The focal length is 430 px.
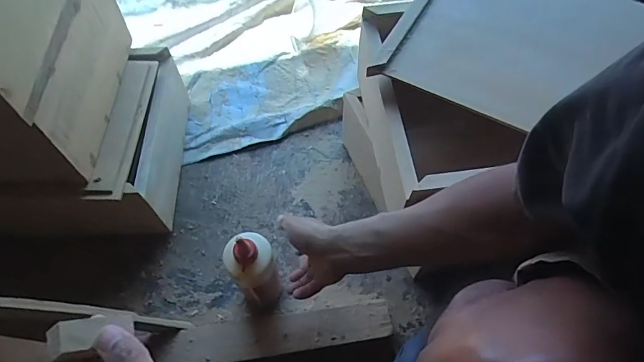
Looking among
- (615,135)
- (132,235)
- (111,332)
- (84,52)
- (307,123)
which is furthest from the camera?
(307,123)

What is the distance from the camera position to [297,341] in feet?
2.08

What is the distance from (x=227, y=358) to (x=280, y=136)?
414 millimetres

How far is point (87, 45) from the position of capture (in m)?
0.62

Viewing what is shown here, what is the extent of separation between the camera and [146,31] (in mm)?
991

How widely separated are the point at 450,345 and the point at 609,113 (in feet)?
0.55

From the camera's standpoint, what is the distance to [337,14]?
0.96 m

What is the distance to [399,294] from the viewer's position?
707 mm

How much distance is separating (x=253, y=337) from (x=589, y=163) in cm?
52.3

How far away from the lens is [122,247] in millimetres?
732

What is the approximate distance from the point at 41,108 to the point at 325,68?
56.3cm

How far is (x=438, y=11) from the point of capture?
0.58 metres

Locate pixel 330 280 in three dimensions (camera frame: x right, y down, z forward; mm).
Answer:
(11, 123, 532)

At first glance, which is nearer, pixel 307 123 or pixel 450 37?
pixel 450 37

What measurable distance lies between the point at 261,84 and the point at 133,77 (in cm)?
26.8

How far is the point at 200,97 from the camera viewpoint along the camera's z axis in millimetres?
895

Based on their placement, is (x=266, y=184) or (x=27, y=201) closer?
(x=27, y=201)

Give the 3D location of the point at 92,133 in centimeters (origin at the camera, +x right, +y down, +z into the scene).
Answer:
(-33.7, -6.9, 63.2)

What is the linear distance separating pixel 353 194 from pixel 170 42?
0.53m

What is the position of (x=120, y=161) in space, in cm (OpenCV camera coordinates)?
(-30.3, -2.9, 64.8)

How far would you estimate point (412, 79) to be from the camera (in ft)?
1.72

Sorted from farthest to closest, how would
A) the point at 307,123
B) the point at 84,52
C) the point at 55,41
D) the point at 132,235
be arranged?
the point at 307,123 → the point at 132,235 → the point at 84,52 → the point at 55,41
